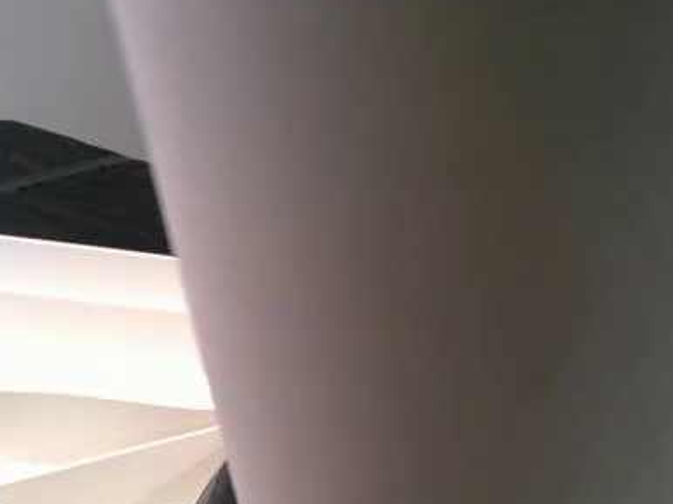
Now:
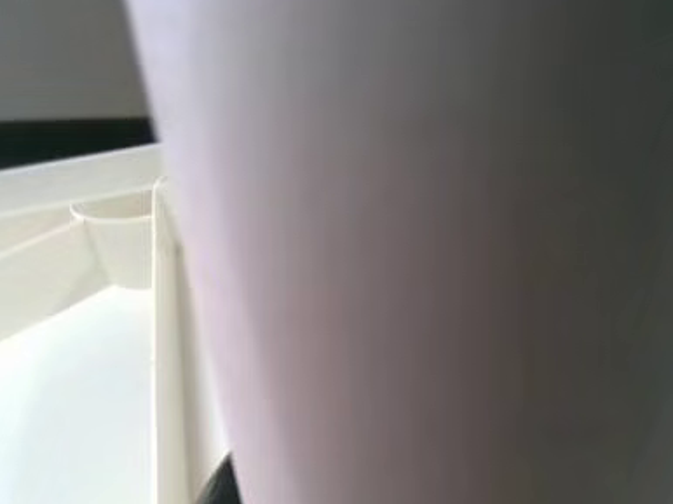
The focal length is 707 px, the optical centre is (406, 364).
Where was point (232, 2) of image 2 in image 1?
out of view
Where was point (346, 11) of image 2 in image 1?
out of view
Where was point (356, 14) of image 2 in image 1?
out of view
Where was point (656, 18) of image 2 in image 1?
out of view
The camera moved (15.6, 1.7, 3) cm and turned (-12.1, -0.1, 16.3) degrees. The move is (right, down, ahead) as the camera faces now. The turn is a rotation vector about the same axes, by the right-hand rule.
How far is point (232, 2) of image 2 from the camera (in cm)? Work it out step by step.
Same point in image 1: out of view, so can't triangulate
Depth ≈ 4.2 cm
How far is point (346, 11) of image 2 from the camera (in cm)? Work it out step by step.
Same point in image 1: out of view, so can't triangulate
Depth ≈ 4.0 cm
